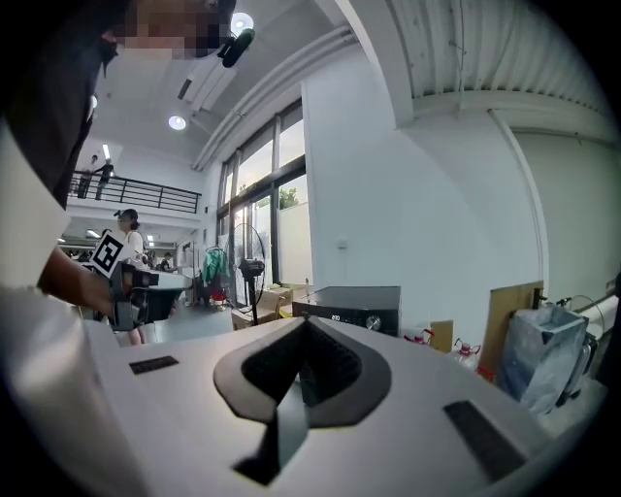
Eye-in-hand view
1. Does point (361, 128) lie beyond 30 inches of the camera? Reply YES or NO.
YES
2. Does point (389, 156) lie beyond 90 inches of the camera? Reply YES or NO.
NO
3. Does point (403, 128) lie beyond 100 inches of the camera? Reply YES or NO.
NO
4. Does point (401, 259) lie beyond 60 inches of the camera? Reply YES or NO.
NO
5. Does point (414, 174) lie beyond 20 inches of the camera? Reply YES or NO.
YES
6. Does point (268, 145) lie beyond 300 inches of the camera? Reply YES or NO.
NO
